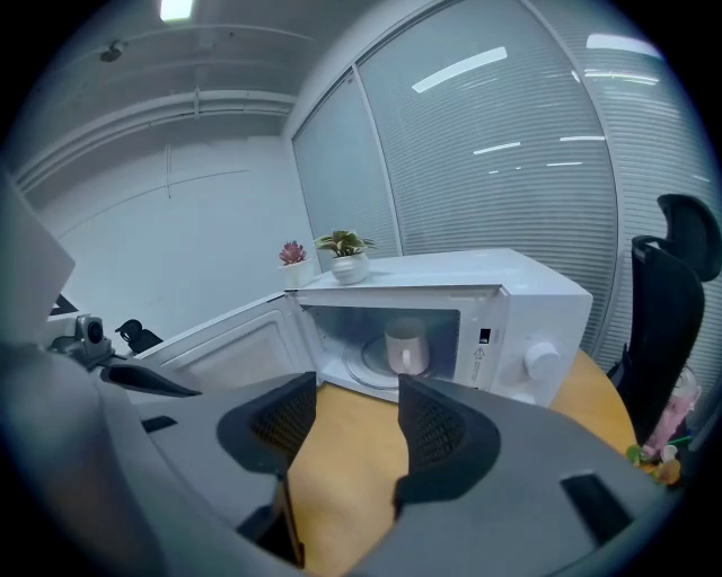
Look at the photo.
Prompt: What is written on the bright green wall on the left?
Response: The wall on the left is white, with no visible writing.

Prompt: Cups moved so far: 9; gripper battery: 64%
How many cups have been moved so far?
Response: 9 cups

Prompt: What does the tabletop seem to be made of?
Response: Wood, or a wood-look laminate

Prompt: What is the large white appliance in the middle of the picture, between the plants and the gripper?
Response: A microwave oven

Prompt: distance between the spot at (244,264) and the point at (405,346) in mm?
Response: Approximately 1766 mm.

